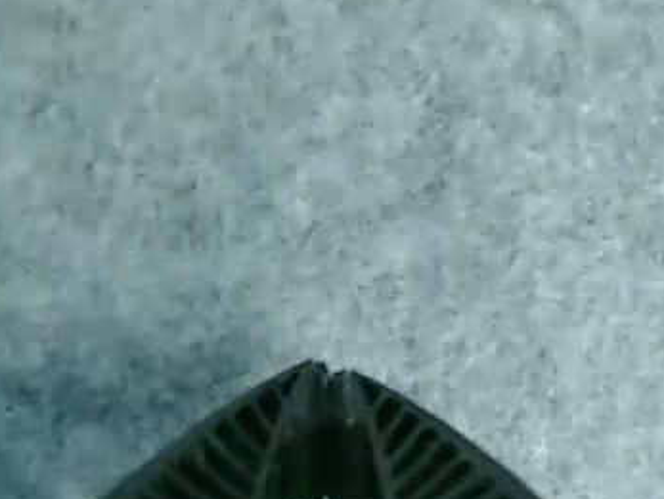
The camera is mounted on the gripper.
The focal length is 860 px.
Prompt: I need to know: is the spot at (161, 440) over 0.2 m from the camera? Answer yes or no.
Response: no

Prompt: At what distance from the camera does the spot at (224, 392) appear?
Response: 0.140 m

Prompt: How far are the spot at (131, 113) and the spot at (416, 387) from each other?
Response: 0.065 m

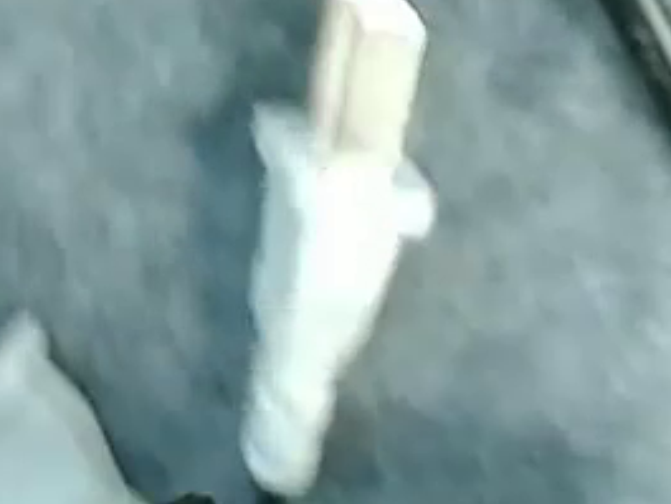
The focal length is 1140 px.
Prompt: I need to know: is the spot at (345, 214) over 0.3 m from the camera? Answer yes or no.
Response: no

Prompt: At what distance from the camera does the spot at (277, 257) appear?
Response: 0.124 m

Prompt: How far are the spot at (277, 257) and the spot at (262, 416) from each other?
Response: 0.020 m

